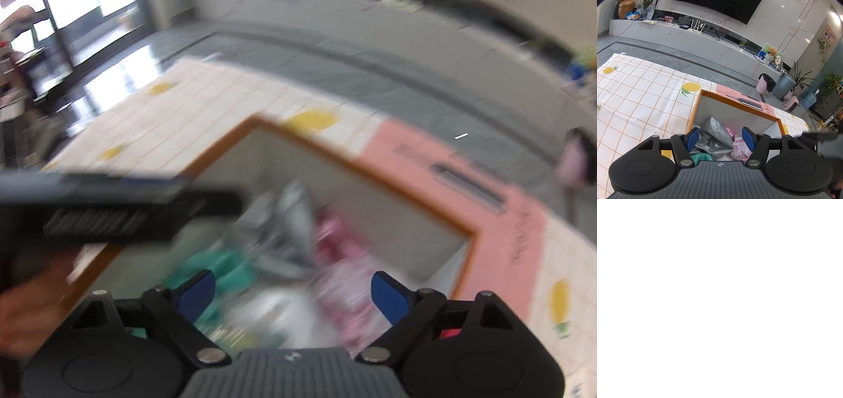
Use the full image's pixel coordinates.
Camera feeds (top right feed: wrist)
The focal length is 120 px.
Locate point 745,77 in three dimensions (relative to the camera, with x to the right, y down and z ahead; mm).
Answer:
(381, -368, 1648)

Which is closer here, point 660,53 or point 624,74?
point 624,74

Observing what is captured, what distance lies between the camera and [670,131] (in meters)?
0.241

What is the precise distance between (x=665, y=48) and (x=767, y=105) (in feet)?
4.735

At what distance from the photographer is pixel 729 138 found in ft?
0.817

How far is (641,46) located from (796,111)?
8.633ft

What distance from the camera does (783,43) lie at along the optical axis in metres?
1.484

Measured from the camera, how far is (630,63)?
31.3cm

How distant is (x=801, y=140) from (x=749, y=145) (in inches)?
4.67

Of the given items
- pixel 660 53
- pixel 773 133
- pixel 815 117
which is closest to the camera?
pixel 773 133

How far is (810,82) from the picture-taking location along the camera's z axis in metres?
1.971

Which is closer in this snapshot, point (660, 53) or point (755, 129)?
point (755, 129)

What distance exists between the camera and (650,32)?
3.749 ft

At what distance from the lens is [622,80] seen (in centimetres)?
25.8

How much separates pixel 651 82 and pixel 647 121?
141mm

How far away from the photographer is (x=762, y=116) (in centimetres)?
25.8

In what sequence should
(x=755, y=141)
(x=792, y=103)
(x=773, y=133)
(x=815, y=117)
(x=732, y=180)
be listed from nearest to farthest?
(x=732, y=180)
(x=755, y=141)
(x=773, y=133)
(x=792, y=103)
(x=815, y=117)

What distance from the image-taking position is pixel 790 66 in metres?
1.767

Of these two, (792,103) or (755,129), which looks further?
(792,103)

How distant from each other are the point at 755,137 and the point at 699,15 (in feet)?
5.711

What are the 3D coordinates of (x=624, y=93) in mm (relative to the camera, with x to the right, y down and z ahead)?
(-267, -25, 237)

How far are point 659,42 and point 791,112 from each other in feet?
7.278

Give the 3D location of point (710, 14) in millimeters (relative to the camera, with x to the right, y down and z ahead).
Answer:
(-130, -1221, 1255)
